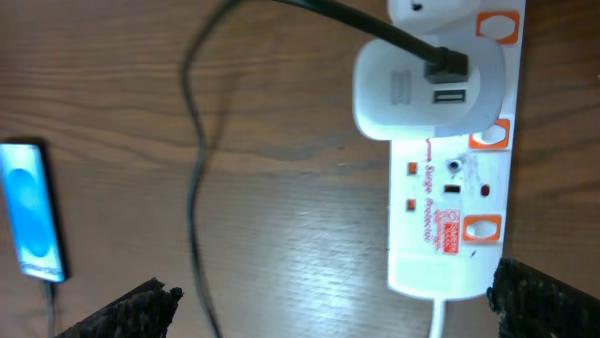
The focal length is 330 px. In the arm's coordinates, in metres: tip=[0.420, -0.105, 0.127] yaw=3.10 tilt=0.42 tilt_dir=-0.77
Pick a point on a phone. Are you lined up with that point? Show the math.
Phone: at (25, 174)
Going straight down, the gripper lands at: (382, 199)
Error right in the picture ≈ -0.379 m
Error up in the picture ≈ 0.000 m
Picture right, in the arm's axes = (cos(yaw), sin(yaw)) = (cos(3.10), sin(3.10)) = (-0.999, 0.042)
Picture up, in the arm's axes = (-sin(yaw), cos(yaw)) = (-0.042, -0.999)
Move = error right × picture right + error up × picture up = -0.379 × (-0.999, 0.042) + 0.000 × (-0.042, -0.999) = (0.379, -0.016) m
New position = tip + move = (0.420, -0.105) + (0.379, -0.016) = (0.799, -0.121) m
Length of the move = √(0.379² + (-0.016)²) = 0.379 m
Lined up (within 0.02 m)? 0.379 ≥ 0.02, so no
